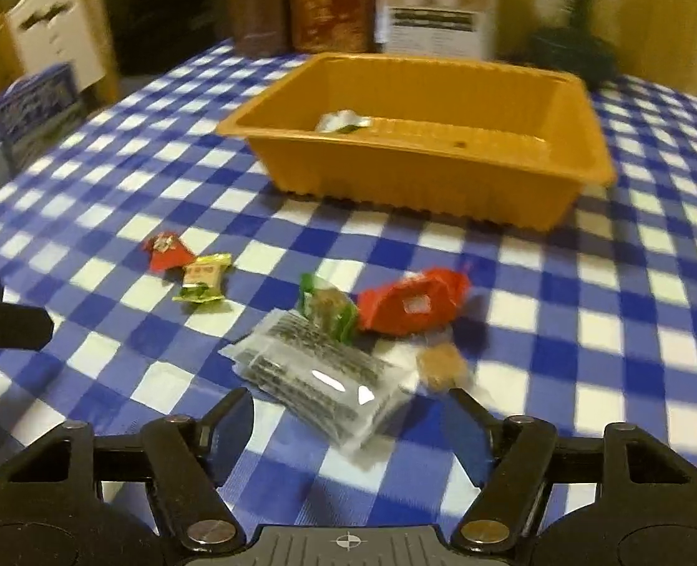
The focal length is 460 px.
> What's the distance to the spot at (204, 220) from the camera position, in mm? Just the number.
343
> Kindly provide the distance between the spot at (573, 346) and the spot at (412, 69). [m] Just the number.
0.322
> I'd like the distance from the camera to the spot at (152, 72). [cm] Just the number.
93.4
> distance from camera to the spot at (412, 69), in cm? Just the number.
43.1
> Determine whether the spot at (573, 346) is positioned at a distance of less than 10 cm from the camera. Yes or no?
No
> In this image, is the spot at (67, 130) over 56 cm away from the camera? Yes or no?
Yes
